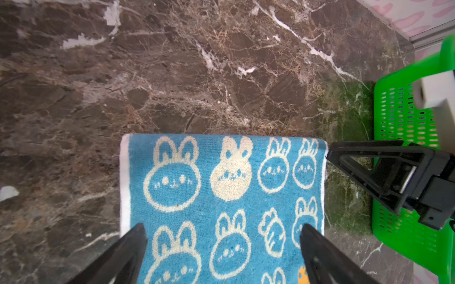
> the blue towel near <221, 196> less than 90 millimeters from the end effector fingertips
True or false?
True.
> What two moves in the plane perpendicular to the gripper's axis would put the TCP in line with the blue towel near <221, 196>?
Right 2 millimeters, down 36 millimeters.
